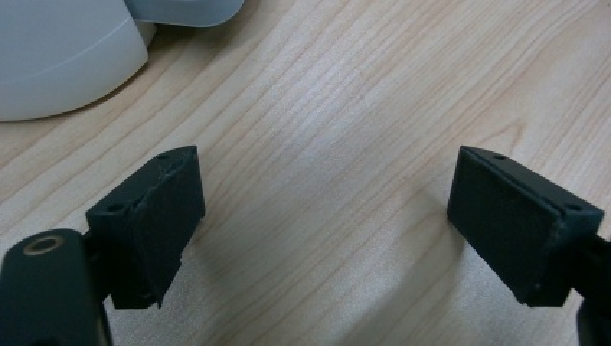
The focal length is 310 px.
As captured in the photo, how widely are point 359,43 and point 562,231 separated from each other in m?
0.10

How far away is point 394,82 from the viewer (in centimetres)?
12.3

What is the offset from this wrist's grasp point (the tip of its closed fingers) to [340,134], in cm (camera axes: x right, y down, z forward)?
(0.3, -2.0, 0.1)

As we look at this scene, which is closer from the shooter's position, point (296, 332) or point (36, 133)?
point (296, 332)

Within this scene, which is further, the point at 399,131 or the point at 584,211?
the point at 399,131

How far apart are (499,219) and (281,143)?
0.07 meters

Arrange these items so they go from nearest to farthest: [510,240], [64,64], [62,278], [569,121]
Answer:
[62,278] → [510,240] → [64,64] → [569,121]

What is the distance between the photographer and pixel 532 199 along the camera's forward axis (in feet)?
0.22

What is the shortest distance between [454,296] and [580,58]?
117 mm

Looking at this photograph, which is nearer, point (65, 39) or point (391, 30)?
point (65, 39)

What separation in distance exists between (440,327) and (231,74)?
113mm

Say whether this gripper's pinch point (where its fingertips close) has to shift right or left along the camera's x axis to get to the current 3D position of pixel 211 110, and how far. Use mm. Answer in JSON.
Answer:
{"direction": "left", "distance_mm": 45}

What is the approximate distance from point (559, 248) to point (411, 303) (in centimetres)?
4.2

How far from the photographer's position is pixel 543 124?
4.62 inches

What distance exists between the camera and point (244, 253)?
0.316 ft

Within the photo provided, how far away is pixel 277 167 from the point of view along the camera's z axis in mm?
108

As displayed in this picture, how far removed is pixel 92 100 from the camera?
113 mm

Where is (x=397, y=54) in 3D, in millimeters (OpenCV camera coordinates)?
(39, -49, 129)

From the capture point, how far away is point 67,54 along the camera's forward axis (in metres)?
0.09

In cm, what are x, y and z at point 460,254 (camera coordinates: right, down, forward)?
(4.9, 2.6, 9.8)

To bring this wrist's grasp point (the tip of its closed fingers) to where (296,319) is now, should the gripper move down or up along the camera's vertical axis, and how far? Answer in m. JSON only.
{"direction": "down", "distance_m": 0.035}

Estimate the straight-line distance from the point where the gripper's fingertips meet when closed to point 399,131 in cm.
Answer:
3.3

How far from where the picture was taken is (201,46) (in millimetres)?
128

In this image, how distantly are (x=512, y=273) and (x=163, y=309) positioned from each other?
0.304 feet

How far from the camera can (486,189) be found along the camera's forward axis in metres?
0.08

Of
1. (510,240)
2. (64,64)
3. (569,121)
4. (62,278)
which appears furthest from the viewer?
(569,121)

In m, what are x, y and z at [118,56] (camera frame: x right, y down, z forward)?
(-0.064, -0.040, 0.107)
